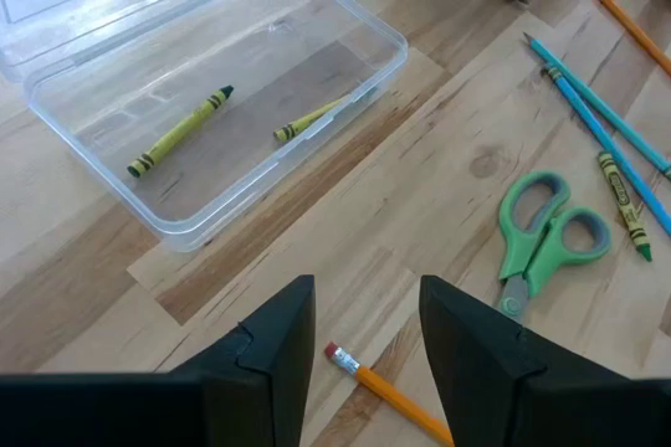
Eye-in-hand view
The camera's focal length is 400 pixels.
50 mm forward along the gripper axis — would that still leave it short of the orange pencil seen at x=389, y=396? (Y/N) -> Y
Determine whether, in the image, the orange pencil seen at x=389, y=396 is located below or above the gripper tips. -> below
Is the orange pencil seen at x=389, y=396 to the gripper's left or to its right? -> right
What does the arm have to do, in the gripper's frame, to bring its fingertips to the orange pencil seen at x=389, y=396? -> right: 17 mm; down: 98 mm; forward: 68 mm
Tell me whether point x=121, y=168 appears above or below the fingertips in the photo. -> above
